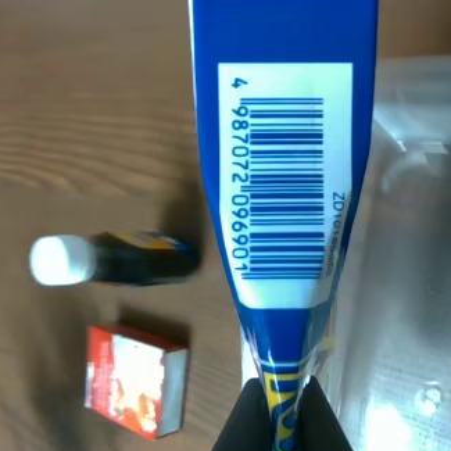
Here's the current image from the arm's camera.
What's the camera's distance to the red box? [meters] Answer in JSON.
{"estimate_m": 0.346}

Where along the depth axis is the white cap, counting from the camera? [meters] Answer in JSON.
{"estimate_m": 0.262}

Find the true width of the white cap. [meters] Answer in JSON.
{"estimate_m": 0.039}

